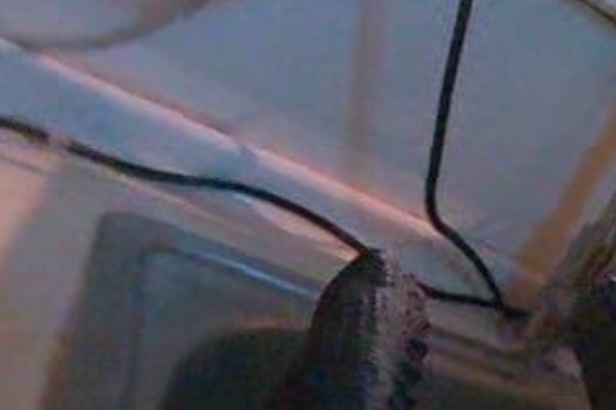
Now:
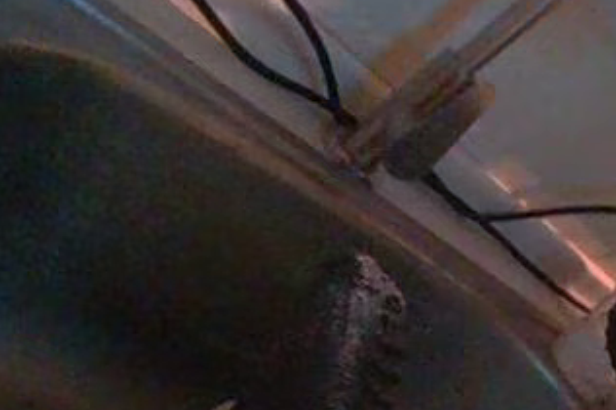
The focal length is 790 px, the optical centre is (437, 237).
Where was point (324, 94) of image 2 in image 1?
[488, 296]
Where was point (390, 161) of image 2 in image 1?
[567, 337]
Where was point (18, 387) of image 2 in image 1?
out of view
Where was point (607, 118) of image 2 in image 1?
out of view
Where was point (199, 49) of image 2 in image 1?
hidden
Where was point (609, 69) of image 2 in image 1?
out of view
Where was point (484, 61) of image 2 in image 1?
out of view
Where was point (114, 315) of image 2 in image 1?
out of view
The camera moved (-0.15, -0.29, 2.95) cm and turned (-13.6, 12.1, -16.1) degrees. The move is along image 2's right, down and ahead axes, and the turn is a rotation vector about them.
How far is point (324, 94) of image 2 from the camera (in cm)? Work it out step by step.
In image 1: (488, 296)
Lens distortion: small
Corrected for the turn = (488, 296) rotated by (13.6, -12.1, 16.1) degrees = (329, 97)
Parallax in x = 329 - 324 = 5 px, too small to triangulate
Depth ~ 44.9 cm
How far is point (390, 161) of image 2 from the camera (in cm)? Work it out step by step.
In image 1: (567, 337)
Lens distortion: small
Corrected for the turn = (567, 337) rotated by (13.6, -12.1, 16.1) degrees = (394, 159)
Parallax in x = 394 - 390 = 4 px, too small to triangulate
Depth ~ 42.4 cm
